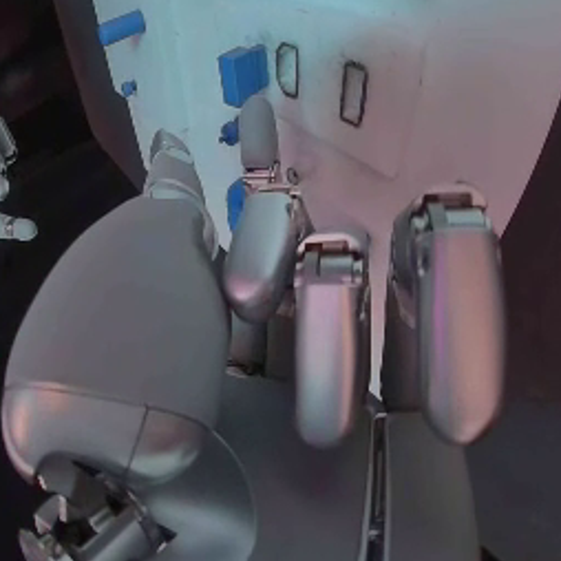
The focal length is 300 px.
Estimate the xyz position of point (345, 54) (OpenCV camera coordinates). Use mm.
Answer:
(30, -73, 109)

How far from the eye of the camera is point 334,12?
0.337ft

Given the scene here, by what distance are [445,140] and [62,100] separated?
1238mm

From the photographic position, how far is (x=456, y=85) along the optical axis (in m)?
0.094

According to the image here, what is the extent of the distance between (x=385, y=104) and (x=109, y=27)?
19.7 cm

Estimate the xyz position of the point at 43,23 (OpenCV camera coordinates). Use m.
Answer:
(-0.797, -0.682, 0.634)

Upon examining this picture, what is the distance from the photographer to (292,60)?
0.126 metres

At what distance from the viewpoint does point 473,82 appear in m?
0.090

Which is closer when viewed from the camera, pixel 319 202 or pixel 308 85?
pixel 308 85

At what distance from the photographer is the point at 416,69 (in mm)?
98

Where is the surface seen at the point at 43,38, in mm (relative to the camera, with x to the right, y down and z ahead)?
(-813, -650, 666)

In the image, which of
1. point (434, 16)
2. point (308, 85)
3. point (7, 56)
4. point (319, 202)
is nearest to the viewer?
point (434, 16)

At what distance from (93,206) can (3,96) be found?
1.839ft

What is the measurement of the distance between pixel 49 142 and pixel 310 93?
46.54 inches

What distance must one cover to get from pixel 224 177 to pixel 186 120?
0.175ft

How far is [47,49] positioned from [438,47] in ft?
3.961

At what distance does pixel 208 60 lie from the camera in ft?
0.571

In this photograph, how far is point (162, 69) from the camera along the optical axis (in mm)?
201

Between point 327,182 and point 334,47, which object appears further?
point 327,182

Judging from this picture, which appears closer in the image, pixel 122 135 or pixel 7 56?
pixel 122 135

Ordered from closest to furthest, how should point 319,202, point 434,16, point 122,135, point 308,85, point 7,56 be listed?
point 434,16, point 308,85, point 319,202, point 122,135, point 7,56

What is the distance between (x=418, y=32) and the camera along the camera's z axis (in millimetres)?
92

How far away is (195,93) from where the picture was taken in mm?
206
